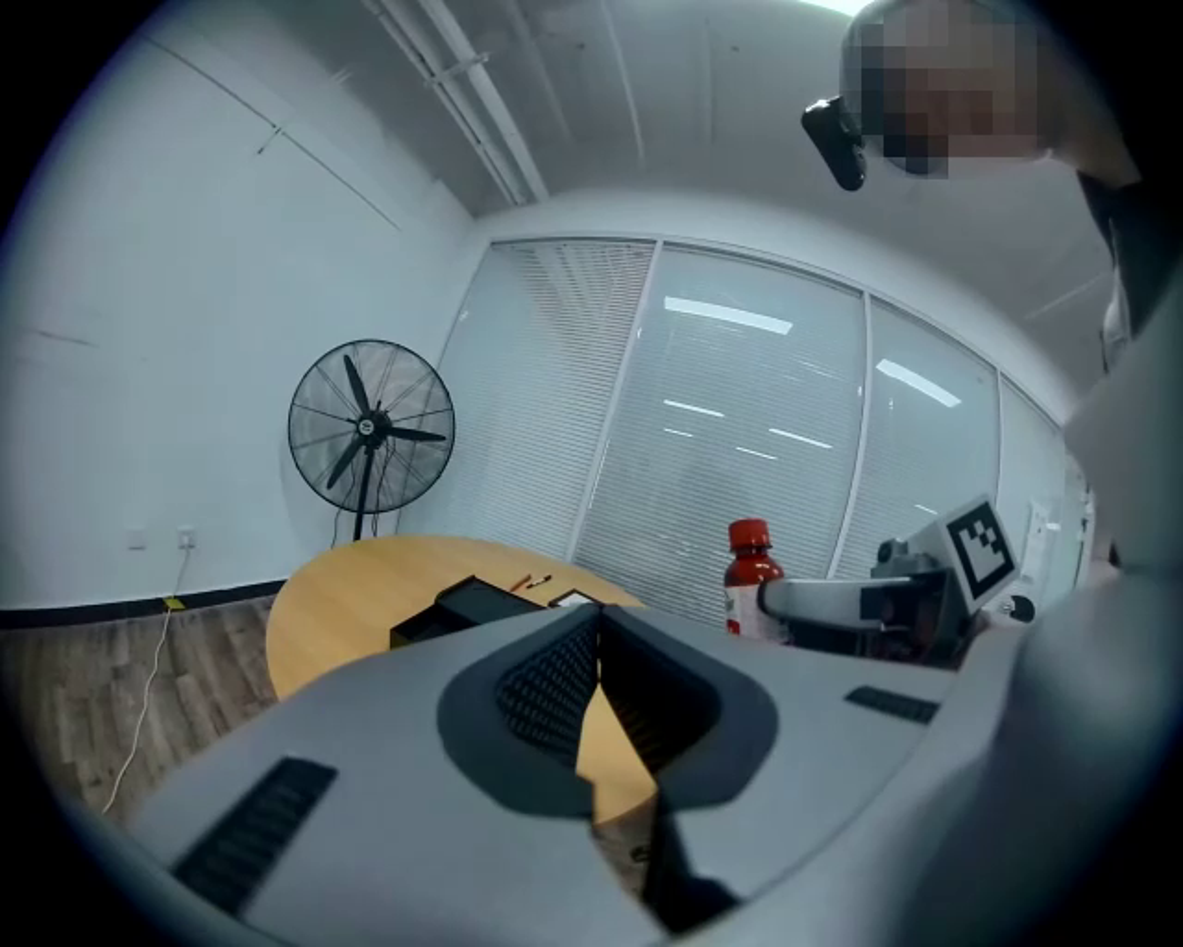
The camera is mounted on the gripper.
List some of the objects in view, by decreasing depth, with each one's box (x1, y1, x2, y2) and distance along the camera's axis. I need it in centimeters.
1. white window blind: [399, 240, 654, 559], 131.8 cm
2. white window blind: [575, 246, 865, 627], 108.5 cm
3. black pedestal fan: [288, 340, 455, 540], 99.2 cm
4. black tray: [390, 575, 543, 649], 50.6 cm

